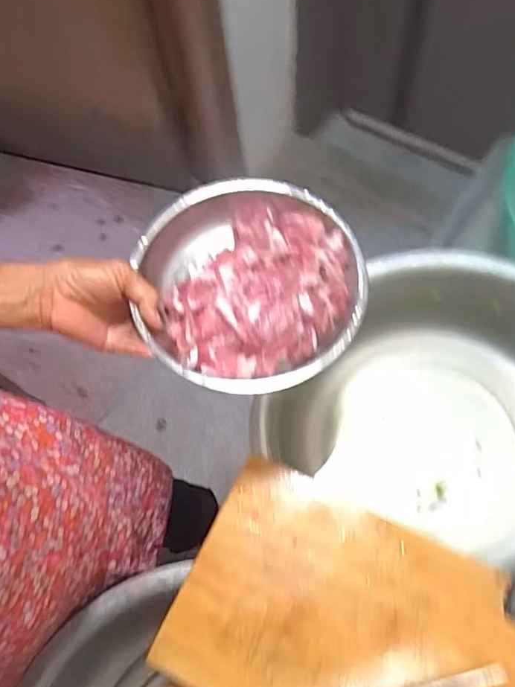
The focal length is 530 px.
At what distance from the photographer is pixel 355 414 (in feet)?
2.301

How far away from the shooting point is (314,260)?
18.94 inches

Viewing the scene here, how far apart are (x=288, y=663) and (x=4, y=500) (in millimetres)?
307

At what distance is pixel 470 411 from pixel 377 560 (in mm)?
248

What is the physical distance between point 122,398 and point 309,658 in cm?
94.2

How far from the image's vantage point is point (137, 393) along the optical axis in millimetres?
1317

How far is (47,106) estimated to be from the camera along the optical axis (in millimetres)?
1557

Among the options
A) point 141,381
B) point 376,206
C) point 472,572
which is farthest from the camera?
point 376,206

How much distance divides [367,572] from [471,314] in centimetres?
34.6

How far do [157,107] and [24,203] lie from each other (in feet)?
1.629

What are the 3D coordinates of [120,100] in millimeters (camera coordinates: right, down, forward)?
(-394, -666, 1527)

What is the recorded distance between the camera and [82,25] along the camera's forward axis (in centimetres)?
132.1

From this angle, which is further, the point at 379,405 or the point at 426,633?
the point at 379,405

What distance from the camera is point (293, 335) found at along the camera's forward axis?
462mm

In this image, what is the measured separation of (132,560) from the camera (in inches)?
23.36

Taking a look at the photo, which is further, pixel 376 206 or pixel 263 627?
pixel 376 206

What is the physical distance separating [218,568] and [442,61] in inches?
66.77

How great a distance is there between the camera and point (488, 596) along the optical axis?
0.482 m

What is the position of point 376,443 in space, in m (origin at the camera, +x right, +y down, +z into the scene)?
(0.151, 0.135, 0.682)

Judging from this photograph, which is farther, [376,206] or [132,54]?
[376,206]

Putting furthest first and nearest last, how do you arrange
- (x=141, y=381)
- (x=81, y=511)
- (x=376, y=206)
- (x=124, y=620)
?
(x=376, y=206), (x=141, y=381), (x=124, y=620), (x=81, y=511)

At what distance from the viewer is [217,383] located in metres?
0.432

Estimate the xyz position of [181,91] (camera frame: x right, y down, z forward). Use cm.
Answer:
(-21.2, -65.8, 146.1)
